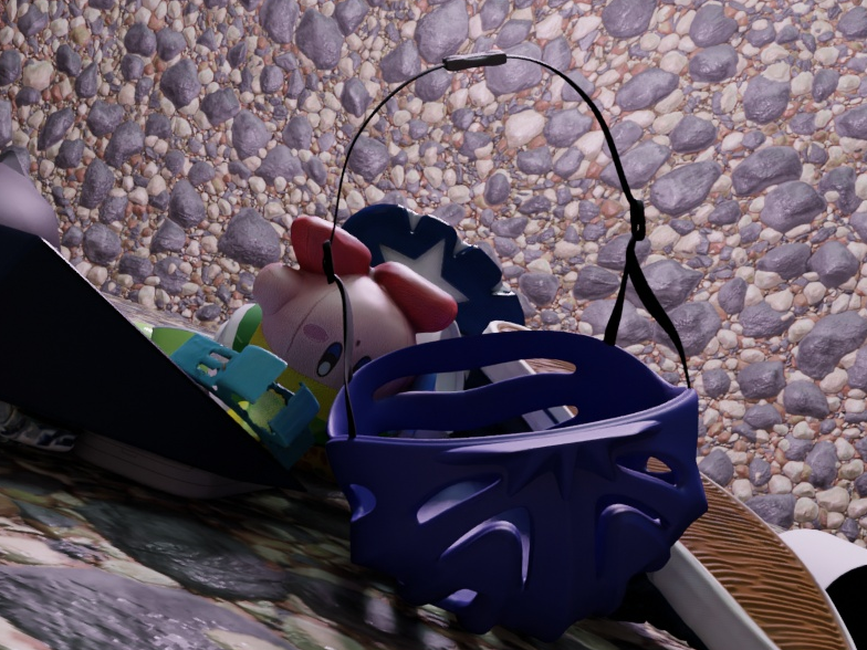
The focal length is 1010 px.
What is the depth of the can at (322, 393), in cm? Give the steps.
Edges: (317, 443), (454, 331)
Real span across the view: about 10.7 cm
Span in pixels = sqrt((454 - 317)^2 + (443 - 331)^2) = 177 px
Depth = focal length * real span / span in pixels = 1010 * 10.7 / 177 = 61.1 cm
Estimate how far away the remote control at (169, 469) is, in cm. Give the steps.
Edges: (78, 437), (255, 491)
Real span across the view: about 10.0 cm
Span in pixels = sqrt((255 - 78)^2 + (491 - 437)^2) = 185 px
Depth = focal length * real span / span in pixels = 1010 * 10.0 / 185 = 54.6 cm
